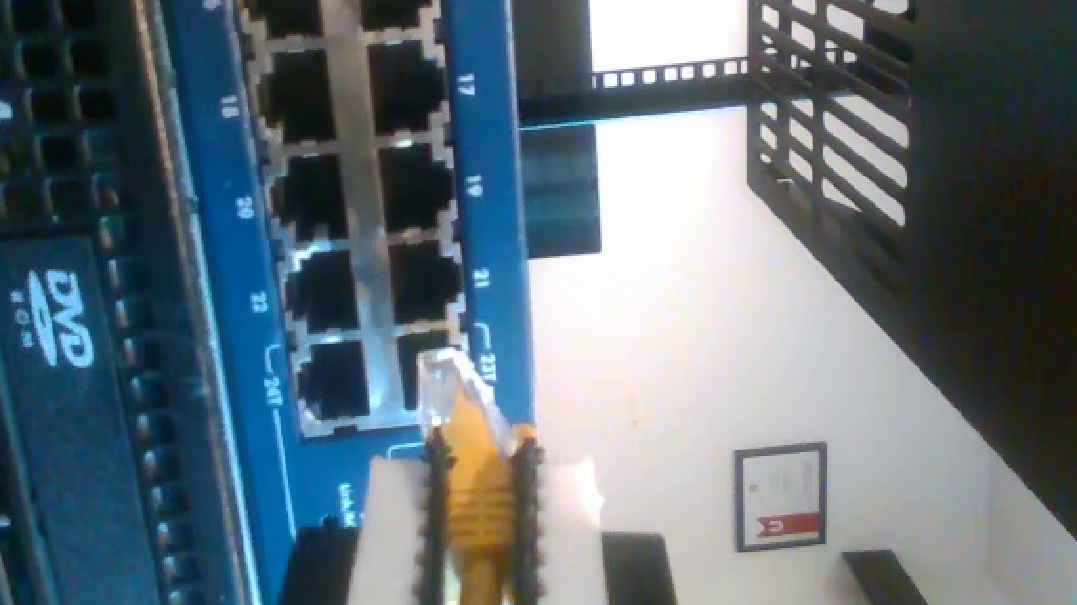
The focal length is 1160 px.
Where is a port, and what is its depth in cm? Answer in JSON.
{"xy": [405, 79], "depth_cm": 15.5}
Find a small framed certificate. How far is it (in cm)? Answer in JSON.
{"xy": [778, 479], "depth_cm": 381.2}
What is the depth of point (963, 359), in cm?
37.9
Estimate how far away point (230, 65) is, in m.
0.152
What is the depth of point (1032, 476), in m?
0.340
